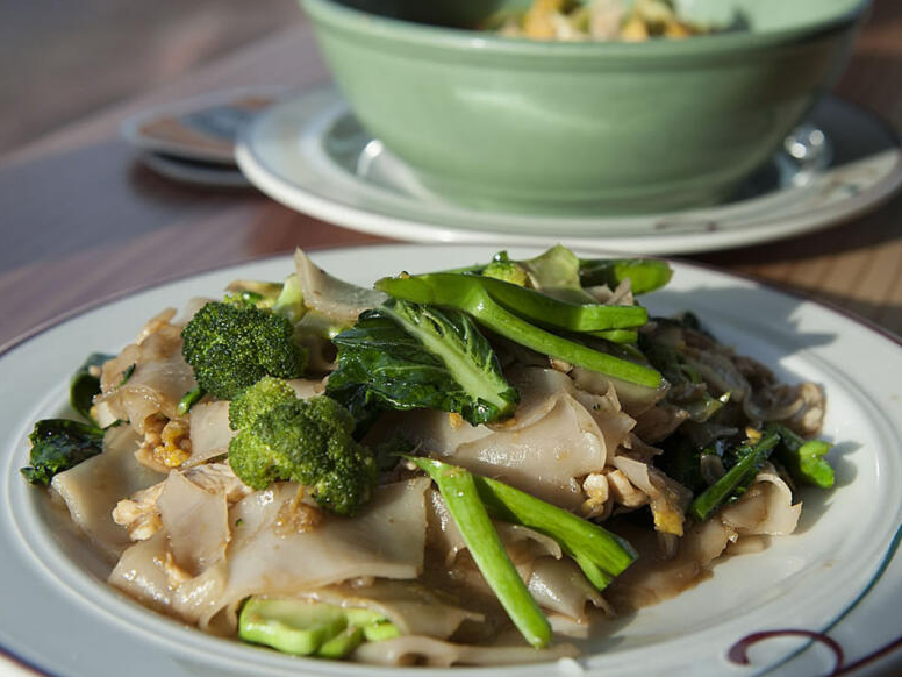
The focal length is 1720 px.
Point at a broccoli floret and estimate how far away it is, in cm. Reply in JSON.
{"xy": [300, 447], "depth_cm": 37.8}
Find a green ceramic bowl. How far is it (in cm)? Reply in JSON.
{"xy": [582, 87], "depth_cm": 55.6}
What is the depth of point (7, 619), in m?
0.35
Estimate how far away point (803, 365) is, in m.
0.47
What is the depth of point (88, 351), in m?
0.47
